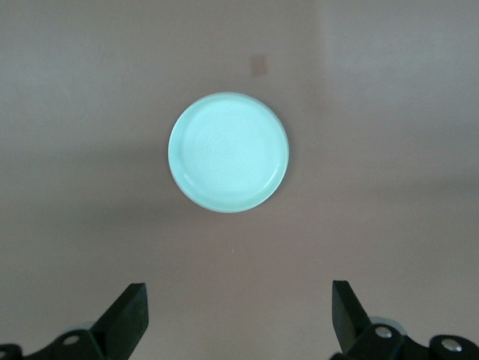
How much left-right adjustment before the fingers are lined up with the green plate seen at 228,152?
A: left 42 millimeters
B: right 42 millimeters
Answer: A
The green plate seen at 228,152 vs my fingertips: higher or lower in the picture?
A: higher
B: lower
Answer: A
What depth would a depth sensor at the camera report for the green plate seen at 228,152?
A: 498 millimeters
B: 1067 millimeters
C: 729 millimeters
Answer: A
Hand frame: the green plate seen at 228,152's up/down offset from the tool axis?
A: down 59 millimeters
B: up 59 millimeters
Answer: B
